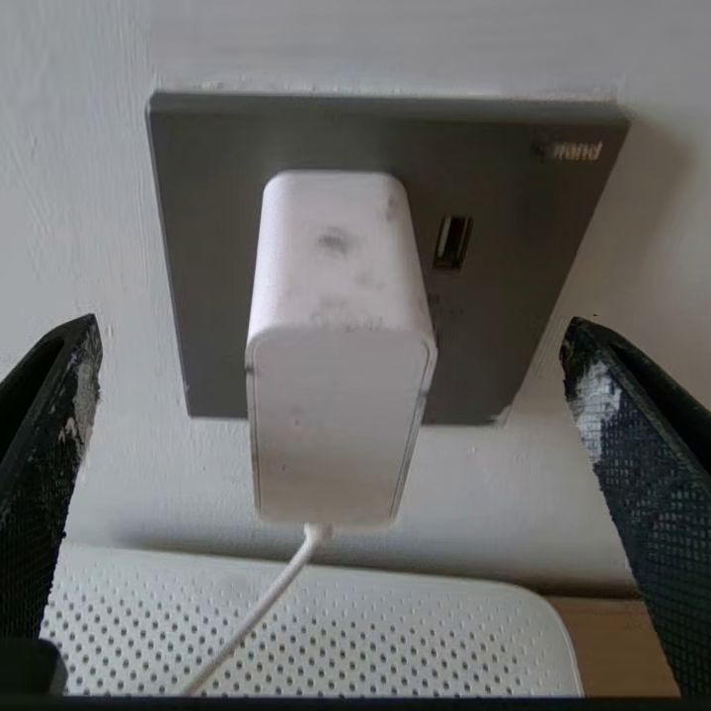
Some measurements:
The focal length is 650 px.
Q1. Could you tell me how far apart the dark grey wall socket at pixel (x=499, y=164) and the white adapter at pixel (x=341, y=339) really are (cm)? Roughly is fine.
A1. about 5 cm

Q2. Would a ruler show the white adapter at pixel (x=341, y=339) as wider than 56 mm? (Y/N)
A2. N

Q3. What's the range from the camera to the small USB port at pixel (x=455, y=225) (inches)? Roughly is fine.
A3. about 5 in

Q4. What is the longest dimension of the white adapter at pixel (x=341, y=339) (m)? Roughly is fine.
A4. about 0.07 m

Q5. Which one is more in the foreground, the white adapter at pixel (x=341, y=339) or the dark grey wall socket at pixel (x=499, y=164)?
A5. the white adapter

